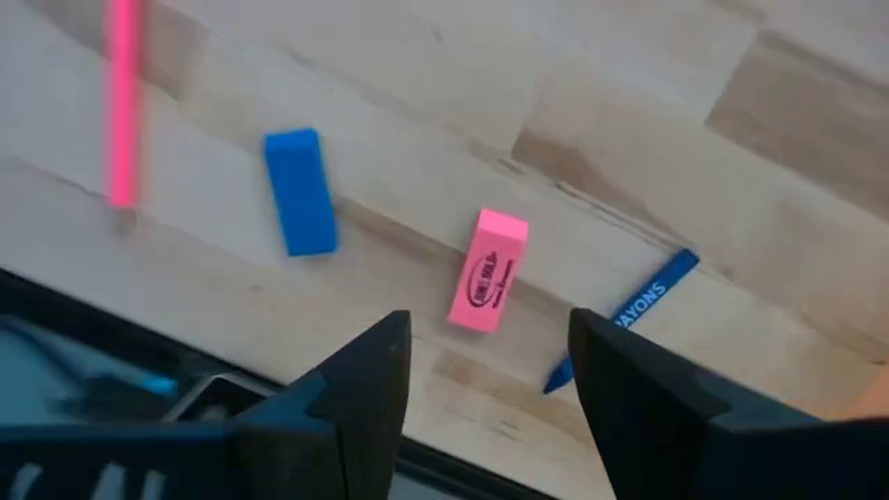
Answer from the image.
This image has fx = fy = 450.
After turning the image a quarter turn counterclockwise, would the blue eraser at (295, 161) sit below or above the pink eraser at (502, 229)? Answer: Below.
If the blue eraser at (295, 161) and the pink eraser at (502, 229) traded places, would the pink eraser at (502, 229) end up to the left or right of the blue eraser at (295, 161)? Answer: Left.
